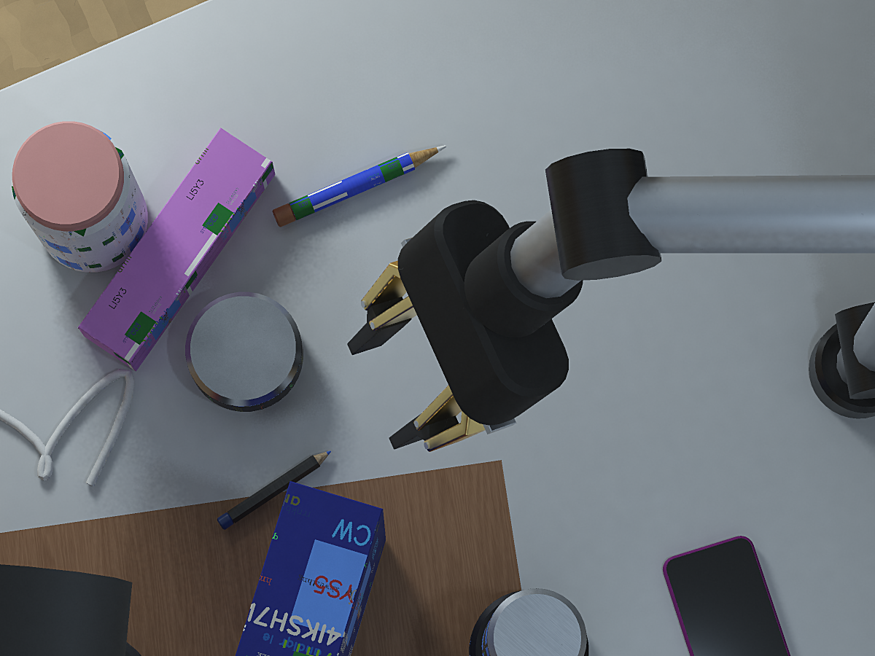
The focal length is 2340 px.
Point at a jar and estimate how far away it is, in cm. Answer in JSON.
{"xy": [79, 196], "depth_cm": 161.2}
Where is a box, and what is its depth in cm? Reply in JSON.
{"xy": [177, 249], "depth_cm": 170.9}
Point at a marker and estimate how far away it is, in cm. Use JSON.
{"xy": [351, 186], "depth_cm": 174.5}
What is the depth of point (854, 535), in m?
1.715
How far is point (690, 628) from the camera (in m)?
1.693
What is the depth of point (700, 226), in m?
1.242
